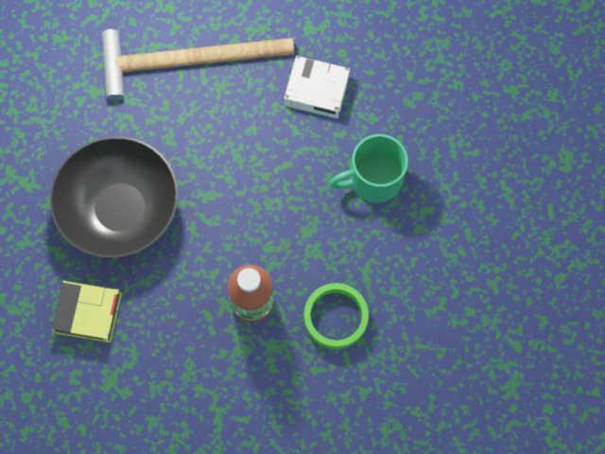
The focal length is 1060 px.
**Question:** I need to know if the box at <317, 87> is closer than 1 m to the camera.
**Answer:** No.

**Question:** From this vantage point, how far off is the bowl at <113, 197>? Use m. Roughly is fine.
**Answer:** 1.6 m.

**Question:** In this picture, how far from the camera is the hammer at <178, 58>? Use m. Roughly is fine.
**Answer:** 1.7 m.

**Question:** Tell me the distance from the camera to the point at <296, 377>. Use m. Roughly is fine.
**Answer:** 1.5 m.

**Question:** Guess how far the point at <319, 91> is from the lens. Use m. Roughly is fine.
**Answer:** 1.6 m.

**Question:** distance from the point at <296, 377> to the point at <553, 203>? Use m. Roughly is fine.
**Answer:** 0.5 m.

